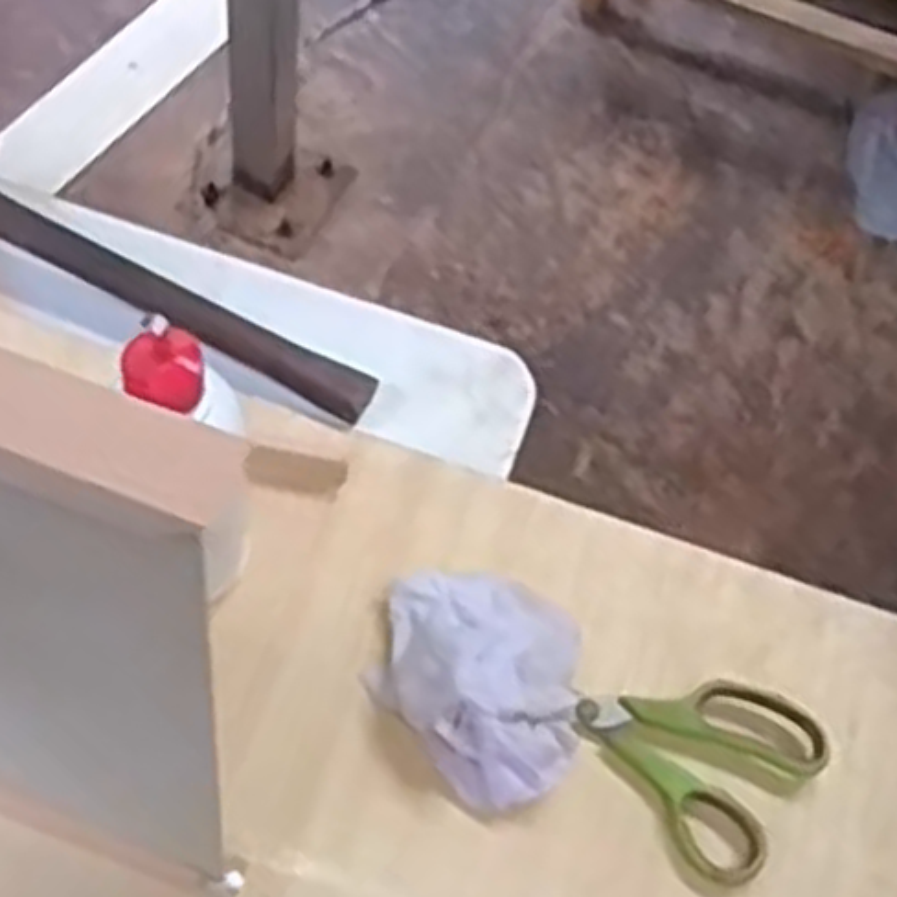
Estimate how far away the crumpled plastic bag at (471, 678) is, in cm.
63.7
